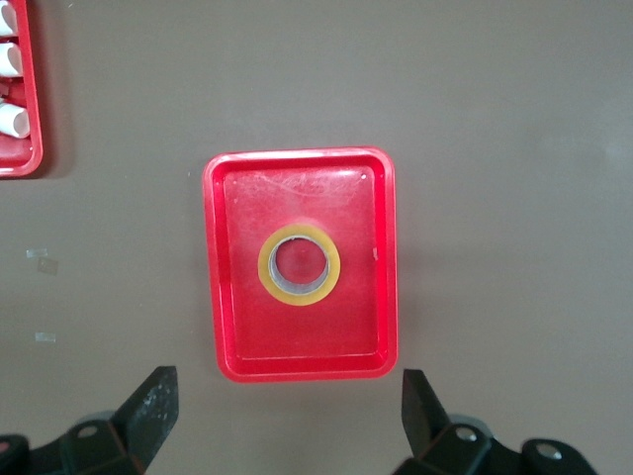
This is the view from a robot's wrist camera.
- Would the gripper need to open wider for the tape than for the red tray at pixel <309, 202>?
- No
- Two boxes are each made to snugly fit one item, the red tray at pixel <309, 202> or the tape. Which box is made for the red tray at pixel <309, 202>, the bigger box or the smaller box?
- The bigger box
